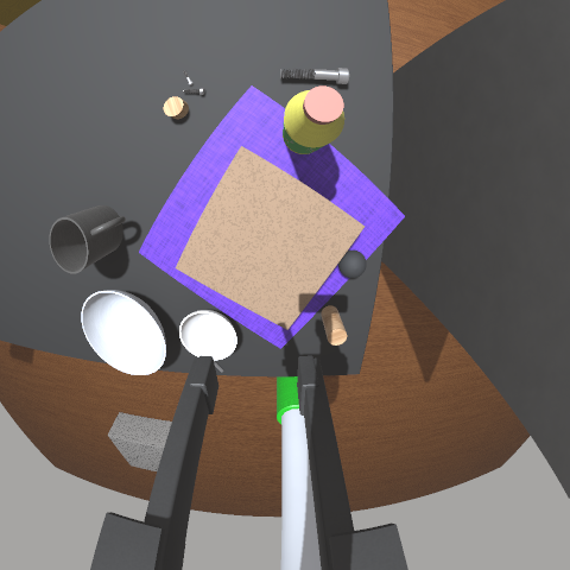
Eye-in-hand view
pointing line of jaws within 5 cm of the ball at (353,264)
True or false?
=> false
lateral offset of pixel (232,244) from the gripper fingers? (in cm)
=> It's 4.8 cm to the left.
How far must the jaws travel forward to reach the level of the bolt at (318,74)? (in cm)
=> About 27.5 cm.
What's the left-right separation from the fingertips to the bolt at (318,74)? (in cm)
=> It comes to 6.9 cm to the right.
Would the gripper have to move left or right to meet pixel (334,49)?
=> Right.
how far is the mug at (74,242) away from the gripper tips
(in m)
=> About 0.414 m from the mug at (74,242).
